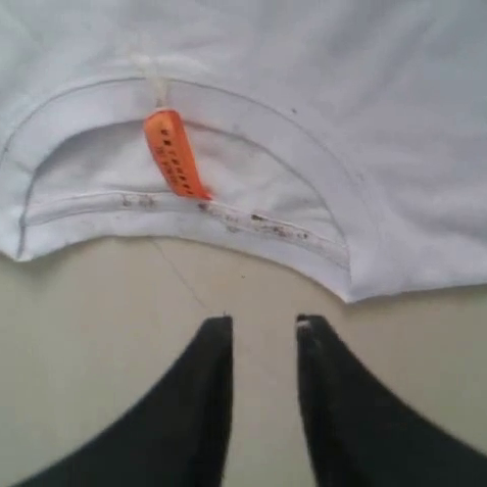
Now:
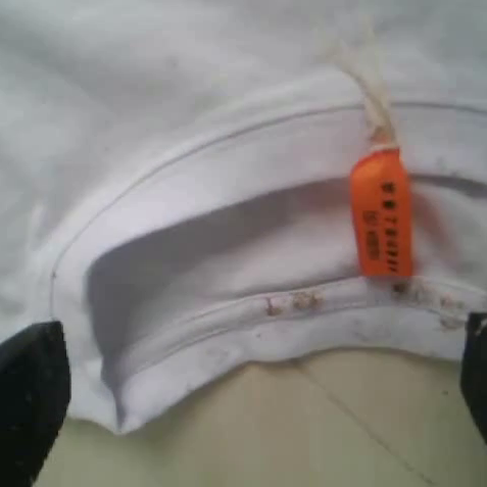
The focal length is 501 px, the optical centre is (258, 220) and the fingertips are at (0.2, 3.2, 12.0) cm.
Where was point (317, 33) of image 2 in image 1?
[204, 23]
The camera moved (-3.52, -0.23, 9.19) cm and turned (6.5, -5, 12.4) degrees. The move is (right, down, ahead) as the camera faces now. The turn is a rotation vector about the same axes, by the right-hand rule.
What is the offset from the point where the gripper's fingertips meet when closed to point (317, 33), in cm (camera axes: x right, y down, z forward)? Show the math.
In image 1: (204, 23)
Lens distortion: small
Without the rotation = (204, 23) rotated by (-6.5, 5, -12.4) degrees = (216, 98)
Shift in x = 216 - 317 = -101 px
Pixels from centre = 216 - 258 = -42 px
Depth = (focal length * move right - pixels from centre * move ahead) / shift = (501 * (-3.52) - (-42) * 9.19) / (-101) = (-1763.52 - (-385.98)) / (-101) = -1377.54 / (-101) = 13.6 cm
Right of the camera = (x - centre x) * depth / focal length = (317 - 258) * 13.6 / 501 = 1.6 cm
Down from the camera = (y - centre y) * depth / focal length = (33 - 220) * 13.6 / 501 = -5.1 cm
Offset = (right, down, depth) - fingertips = (1.6, -5.1, 13.6) - (0.2, 3.2, 12.0) = (1.4, -8.3, 1.6) cm
Is that point where the fingertips would close? no
